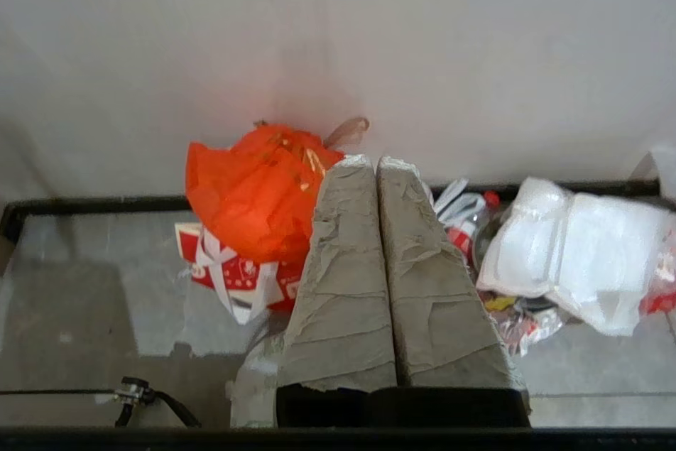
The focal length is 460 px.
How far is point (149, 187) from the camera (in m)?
0.866
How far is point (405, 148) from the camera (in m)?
0.768
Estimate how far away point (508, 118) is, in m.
0.702
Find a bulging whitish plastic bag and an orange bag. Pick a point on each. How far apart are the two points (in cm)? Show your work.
Bulging whitish plastic bag: pixel (608, 254), depth: about 69.4 cm
Orange bag: pixel (255, 182), depth: about 59.6 cm
Gap in the image plane: about 53.0 cm
Depth gap = 69.4 - 59.6 = 9.8 cm
Total distance = sqrt(gap in the image plane^2 + depth gap^2) = sqrt(53.0^2 + 9.8^2) = 53.9 cm
